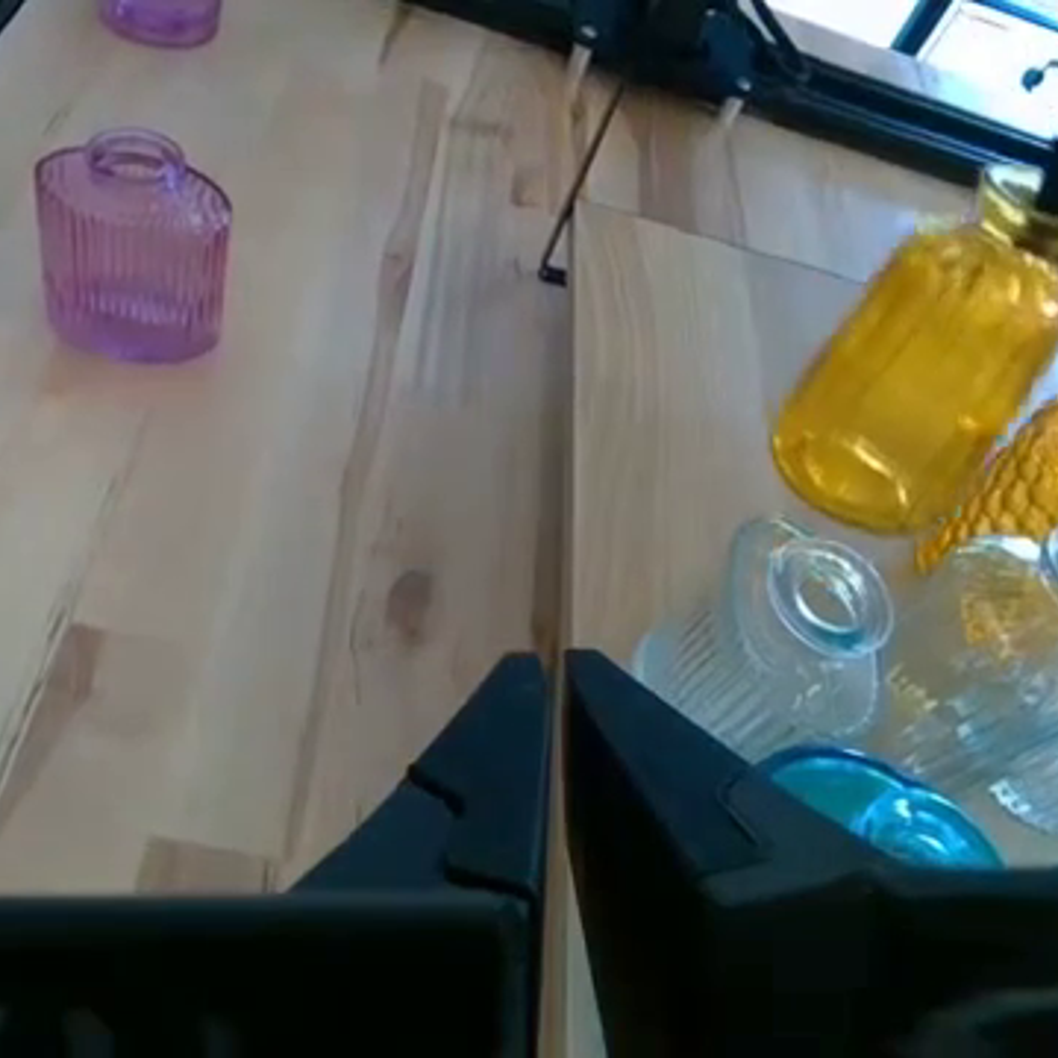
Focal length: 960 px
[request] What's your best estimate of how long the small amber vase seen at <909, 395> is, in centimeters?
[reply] roughly 10.8 centimeters
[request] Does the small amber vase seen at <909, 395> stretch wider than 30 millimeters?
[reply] yes
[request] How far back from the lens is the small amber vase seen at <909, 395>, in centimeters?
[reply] roughly 29.6 centimeters
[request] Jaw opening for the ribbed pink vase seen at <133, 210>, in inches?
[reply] roughly 2.6 inches
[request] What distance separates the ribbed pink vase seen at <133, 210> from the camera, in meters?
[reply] roughly 0.336 meters
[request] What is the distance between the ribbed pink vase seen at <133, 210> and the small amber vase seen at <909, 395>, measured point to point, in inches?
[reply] roughly 10.5 inches
